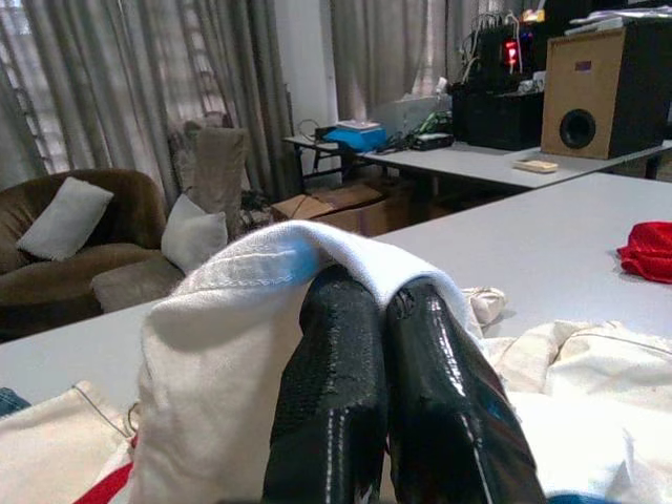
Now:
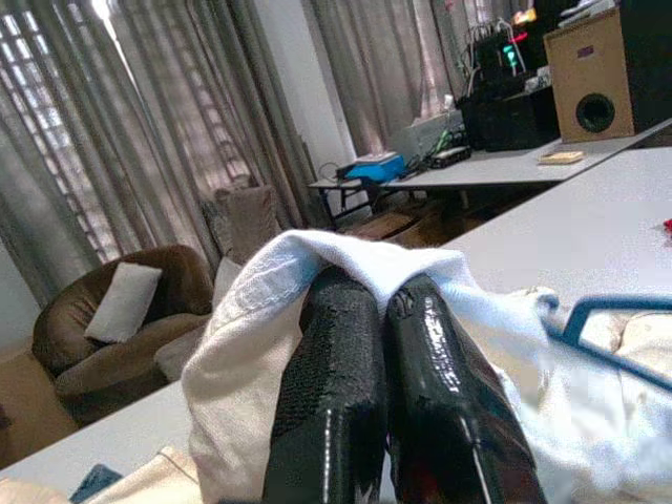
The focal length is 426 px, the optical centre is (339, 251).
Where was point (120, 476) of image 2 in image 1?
[28, 404]
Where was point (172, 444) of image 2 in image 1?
[92, 379]
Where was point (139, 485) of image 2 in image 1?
[46, 417]
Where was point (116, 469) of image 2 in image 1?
[24, 396]
